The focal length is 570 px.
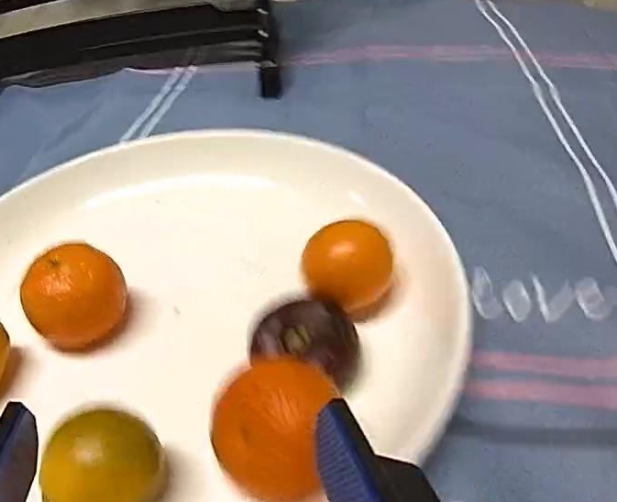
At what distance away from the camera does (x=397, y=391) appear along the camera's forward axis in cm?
19.6

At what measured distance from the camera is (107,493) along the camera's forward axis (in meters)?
0.147

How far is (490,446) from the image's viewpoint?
187 millimetres

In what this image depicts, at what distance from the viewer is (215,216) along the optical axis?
294mm

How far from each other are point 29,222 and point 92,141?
12.7 centimetres

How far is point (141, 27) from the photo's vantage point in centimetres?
48.0

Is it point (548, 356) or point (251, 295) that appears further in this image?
point (251, 295)

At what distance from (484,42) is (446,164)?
21.0 cm

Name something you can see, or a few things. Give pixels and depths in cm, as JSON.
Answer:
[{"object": "tangerine", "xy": [269, 429], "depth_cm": 15.6}, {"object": "white plate", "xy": [188, 183], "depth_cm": 30.8}, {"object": "yellow-green citrus", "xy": [103, 466], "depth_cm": 14.8}, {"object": "purple fruit", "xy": [302, 334], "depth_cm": 20.1}]

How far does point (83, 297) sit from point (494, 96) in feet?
1.035

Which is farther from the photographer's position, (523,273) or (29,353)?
(523,273)

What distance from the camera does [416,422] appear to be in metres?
0.168

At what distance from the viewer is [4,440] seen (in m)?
0.088

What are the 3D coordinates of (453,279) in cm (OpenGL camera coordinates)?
(5.6, -1.0, -21.2)

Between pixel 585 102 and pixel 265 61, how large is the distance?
0.838 feet

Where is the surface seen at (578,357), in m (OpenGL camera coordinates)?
(0.113, -0.041, -0.212)

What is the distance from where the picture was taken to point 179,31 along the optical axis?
479mm

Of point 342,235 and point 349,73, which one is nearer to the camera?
point 342,235
